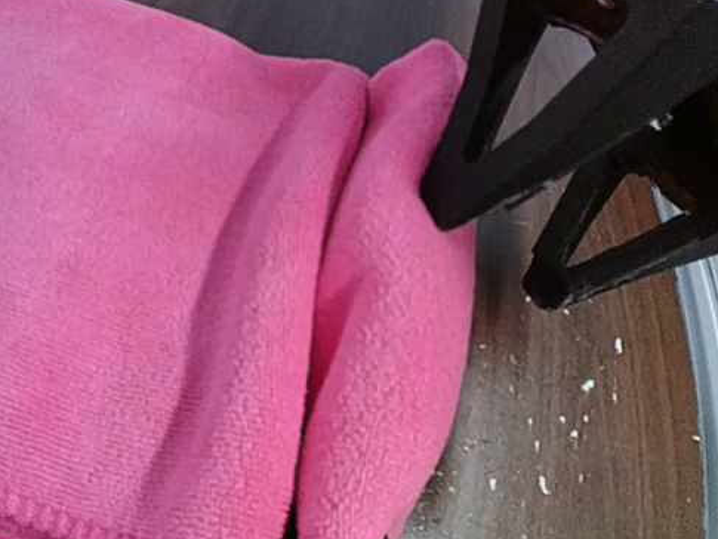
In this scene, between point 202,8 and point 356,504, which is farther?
point 202,8

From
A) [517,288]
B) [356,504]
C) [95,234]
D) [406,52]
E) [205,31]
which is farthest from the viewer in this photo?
[406,52]

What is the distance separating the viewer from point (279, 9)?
196 mm

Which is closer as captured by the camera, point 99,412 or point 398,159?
point 99,412

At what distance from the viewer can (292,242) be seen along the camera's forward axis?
0.11 meters

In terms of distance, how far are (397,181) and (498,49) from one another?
41 mm

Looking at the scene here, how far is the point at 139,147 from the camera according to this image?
121 mm

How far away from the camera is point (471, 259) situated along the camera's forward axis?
0.12m

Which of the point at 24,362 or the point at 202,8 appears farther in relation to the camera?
the point at 202,8

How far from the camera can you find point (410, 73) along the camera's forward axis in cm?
14.0

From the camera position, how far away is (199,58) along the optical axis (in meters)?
0.14

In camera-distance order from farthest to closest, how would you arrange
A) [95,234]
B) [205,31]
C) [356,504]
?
1. [205,31]
2. [95,234]
3. [356,504]

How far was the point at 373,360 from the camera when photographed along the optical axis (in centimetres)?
9.1

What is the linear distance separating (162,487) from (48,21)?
0.14 meters

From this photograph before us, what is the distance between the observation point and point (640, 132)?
0.14m

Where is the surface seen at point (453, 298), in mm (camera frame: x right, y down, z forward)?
(21, 6, 107)

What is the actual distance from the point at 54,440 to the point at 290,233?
0.07 metres

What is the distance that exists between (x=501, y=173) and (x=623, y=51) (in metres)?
0.04

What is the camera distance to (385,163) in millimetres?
117

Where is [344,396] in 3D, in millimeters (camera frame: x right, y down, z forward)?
(-3, 23, 87)

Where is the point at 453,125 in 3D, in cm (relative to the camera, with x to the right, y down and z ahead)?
(2.3, -3.5, 11.6)

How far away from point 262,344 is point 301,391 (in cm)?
1.2

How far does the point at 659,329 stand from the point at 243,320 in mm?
205
